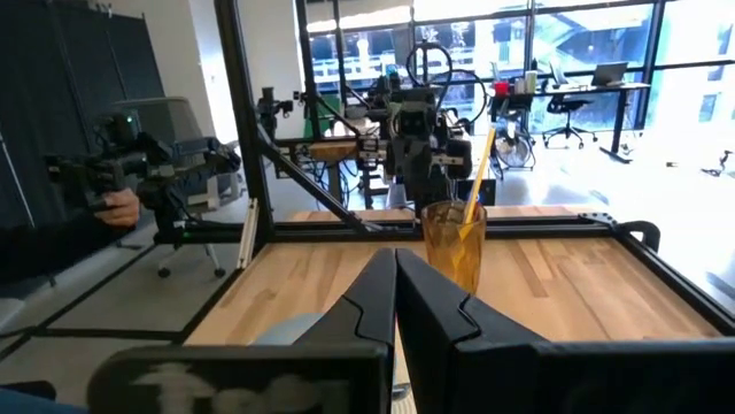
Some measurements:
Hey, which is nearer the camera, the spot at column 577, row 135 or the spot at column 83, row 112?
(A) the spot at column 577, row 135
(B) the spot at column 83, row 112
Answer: (B)
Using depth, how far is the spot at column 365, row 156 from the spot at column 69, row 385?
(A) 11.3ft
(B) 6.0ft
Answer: (B)
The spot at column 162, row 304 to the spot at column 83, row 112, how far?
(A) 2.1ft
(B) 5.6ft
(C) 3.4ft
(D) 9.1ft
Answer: (B)
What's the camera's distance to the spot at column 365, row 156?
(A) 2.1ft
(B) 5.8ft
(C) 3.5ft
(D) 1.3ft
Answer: (A)
